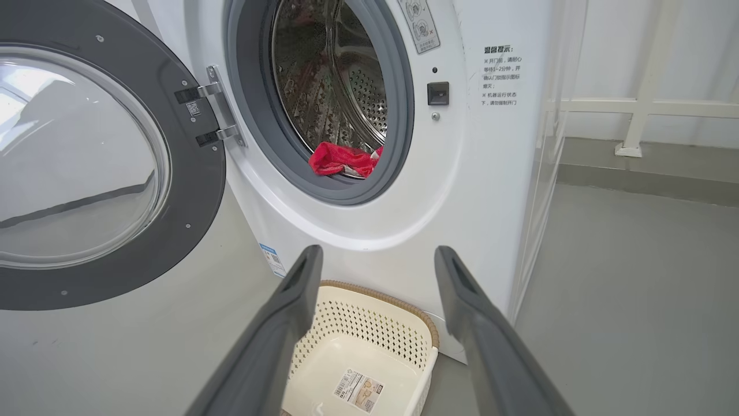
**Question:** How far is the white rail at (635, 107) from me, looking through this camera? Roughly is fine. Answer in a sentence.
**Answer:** The camera's distance to the white rail at (635, 107) comes out to 800 mm.

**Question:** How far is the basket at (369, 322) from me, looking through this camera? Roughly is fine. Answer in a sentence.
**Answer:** The camera's distance to the basket at (369, 322) comes out to 544 mm.

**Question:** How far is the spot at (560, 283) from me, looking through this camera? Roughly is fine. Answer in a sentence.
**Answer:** The camera's distance to the spot at (560, 283) comes out to 614 mm.

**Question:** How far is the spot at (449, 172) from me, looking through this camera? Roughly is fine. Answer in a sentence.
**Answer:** The camera's distance to the spot at (449, 172) comes out to 319 mm.

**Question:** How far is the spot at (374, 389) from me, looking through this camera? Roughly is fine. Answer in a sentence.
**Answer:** The camera's distance to the spot at (374, 389) comes out to 484 mm.

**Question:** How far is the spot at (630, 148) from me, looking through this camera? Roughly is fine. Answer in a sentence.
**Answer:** The camera's distance to the spot at (630, 148) comes out to 855 mm.

